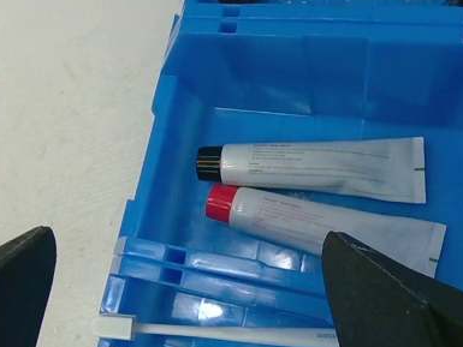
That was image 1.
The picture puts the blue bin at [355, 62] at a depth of 29.5 cm.
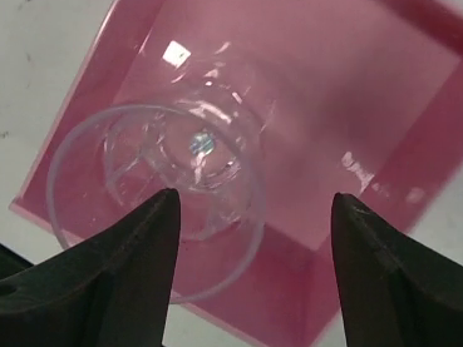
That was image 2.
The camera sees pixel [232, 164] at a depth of 27.4 cm.
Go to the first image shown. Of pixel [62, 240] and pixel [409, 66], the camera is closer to pixel [409, 66].
